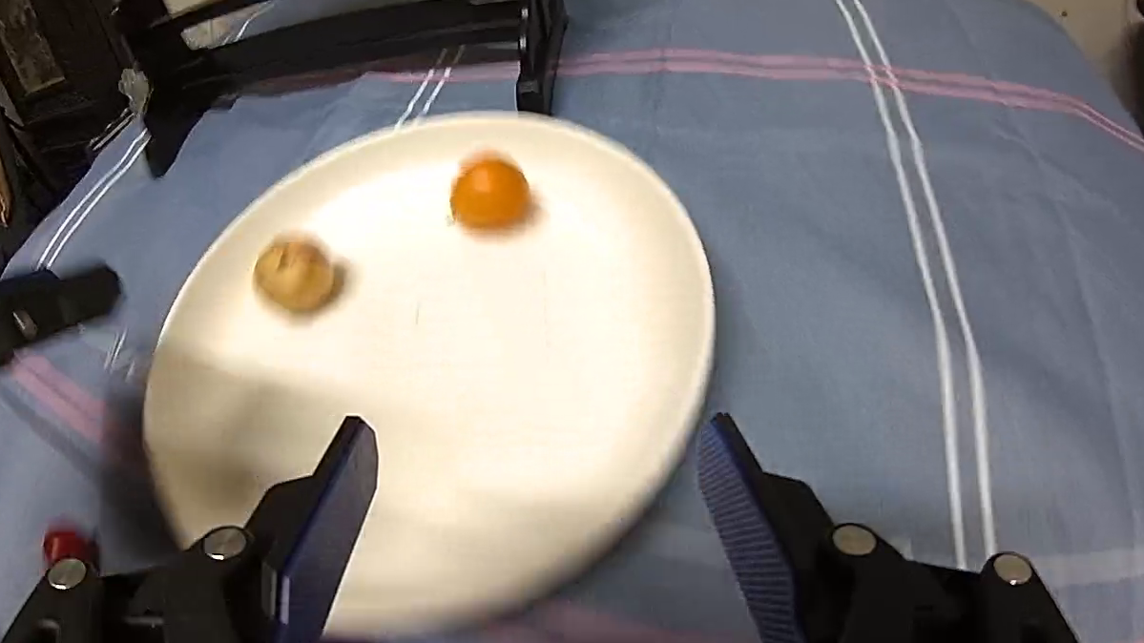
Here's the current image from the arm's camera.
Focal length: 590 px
the smooth orange fruit at [492, 197] breadth (cm): 4
range to the smooth orange fruit at [492, 197] (cm): 27
